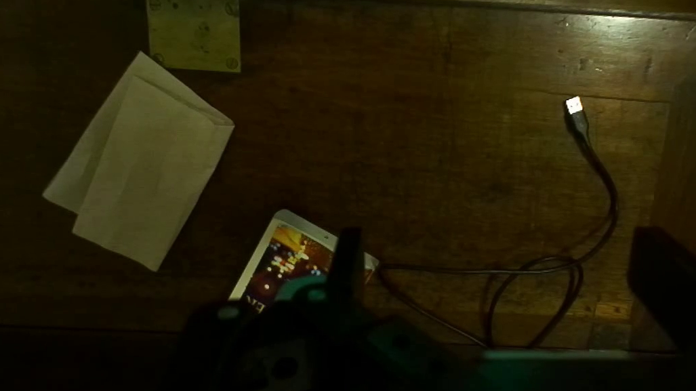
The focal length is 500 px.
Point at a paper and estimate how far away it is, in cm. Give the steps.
Location: (131, 177)
Edges: (87, 128), (195, 201)
Size in the image = sqrt((195 - 87)^2 + (201 - 128)^2) = 130 px
Physical size ≈ 11.5 cm
Distance from the camera = focal length * physical size / size in the image = 500 * 11.5 / 130 = 44.2 cm
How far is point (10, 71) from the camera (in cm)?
43.8
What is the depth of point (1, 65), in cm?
43.7
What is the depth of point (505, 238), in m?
0.481
